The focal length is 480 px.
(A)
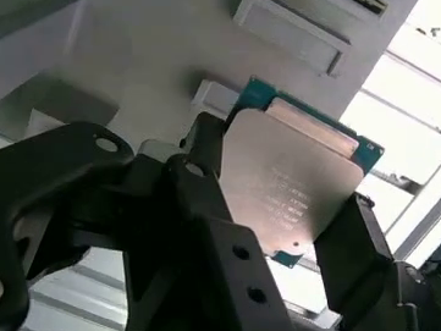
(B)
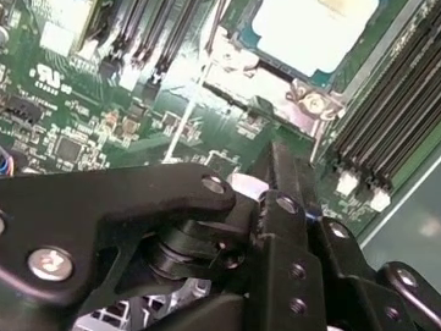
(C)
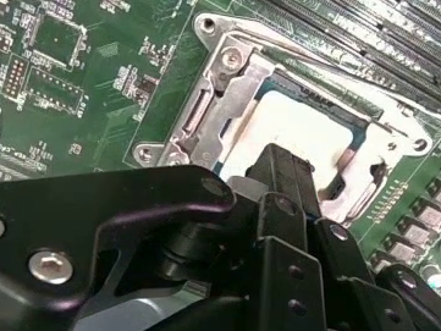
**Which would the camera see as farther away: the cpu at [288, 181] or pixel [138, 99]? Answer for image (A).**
pixel [138, 99]

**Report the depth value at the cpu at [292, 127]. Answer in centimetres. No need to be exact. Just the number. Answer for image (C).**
18

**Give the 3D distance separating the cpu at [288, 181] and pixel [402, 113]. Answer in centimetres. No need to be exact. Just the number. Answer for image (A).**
15

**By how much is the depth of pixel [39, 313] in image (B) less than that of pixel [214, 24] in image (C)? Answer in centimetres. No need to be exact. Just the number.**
11

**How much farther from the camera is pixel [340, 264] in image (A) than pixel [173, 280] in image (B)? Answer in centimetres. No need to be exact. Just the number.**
3

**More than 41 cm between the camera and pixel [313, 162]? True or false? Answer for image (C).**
False.

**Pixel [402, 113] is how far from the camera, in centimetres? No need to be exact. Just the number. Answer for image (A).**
26

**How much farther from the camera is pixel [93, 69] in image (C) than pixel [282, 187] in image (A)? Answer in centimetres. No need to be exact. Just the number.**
4

